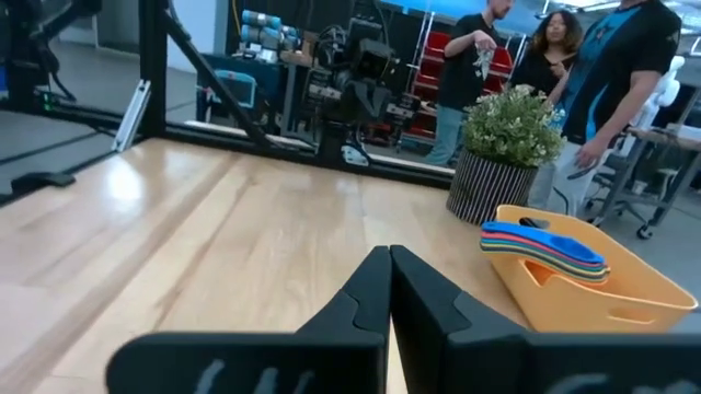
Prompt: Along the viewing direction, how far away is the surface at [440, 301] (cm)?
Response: 6.9

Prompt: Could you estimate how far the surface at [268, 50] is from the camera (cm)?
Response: 264.8

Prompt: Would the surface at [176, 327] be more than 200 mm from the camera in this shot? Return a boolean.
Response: True

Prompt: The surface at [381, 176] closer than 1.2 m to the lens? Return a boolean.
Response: True

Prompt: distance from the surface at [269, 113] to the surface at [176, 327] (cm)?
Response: 265.7

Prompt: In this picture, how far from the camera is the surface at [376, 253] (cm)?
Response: 9.9

